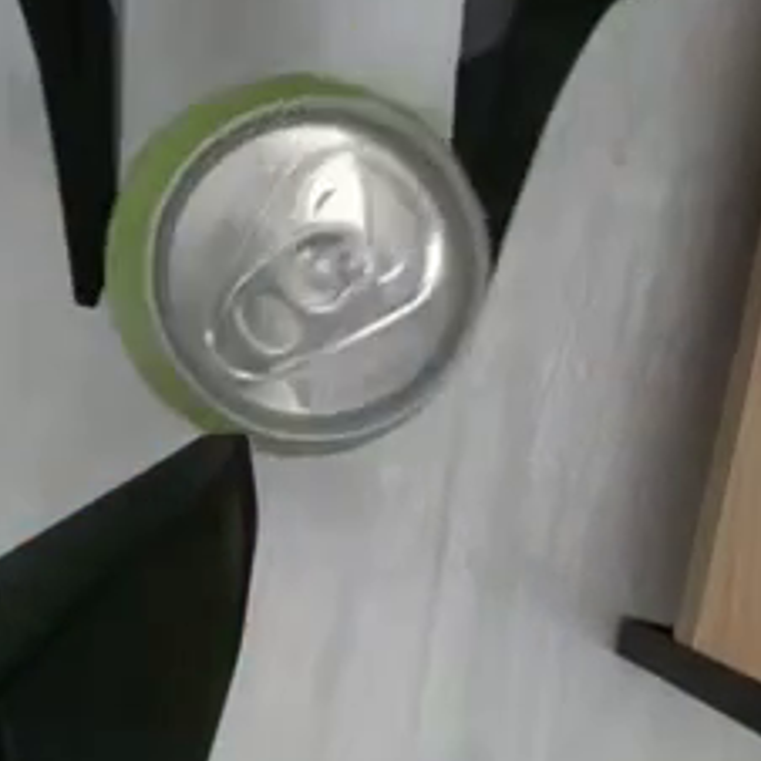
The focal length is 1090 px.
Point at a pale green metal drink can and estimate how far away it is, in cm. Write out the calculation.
Location: (298, 264)
Opposite edges: (126, 210), (478, 317)
Apparent size = √((478 − 126)² + (317 − 210)²) = 368 px
Physical size ≈ 6.2 cm
Distance = focal length × physical size ÷ apparent size = 1090 × 6.2 ÷ 368 = 18.4 cm
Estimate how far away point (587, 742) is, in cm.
32.8
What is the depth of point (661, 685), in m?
0.335
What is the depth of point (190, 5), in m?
0.319
